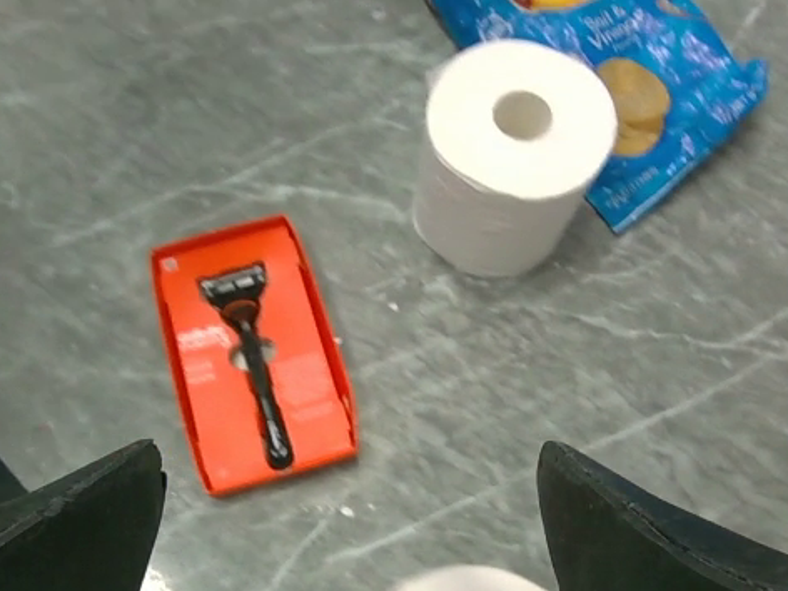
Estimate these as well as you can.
To slide the white roll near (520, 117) to the horizontal centre of the photo, which way should it move, right or left? -> Left.
If the gripper must avoid moving toward the white roll, should it shift right or left in the camera image? -> Left.
